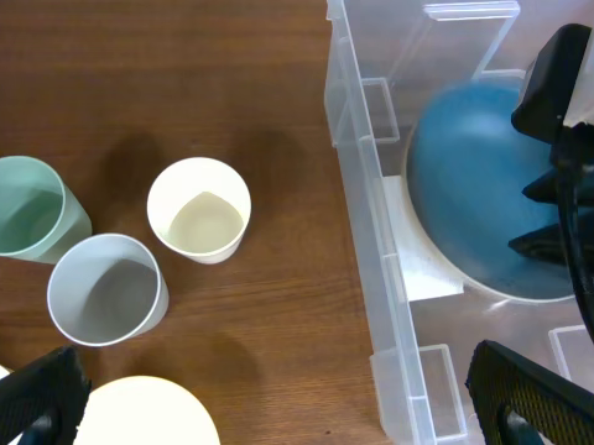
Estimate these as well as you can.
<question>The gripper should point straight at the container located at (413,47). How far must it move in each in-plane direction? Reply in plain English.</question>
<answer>The offset is 12.7 cm to the right and 5.5 cm up.</answer>
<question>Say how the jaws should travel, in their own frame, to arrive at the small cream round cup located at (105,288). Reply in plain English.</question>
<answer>The hand-frame displacement from the fingertips to the small cream round cup located at (105,288) is 15.2 cm to the left, 13.0 cm down and 21.4 cm forward.</answer>
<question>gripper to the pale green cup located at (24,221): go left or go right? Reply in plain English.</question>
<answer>Left, no doubt.</answer>
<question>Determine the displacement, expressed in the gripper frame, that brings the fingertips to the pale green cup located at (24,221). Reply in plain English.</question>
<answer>Measured from the fingertips in the gripper's own frame, the pale green cup located at (24,221) lies 22.8 cm to the left, 8.1 cm down and 24.5 cm forward.</answer>
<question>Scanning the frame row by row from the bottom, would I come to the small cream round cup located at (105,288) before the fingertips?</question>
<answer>No.</answer>
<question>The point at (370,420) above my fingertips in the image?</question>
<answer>No.</answer>
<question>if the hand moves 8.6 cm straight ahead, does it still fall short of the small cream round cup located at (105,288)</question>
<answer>yes</answer>
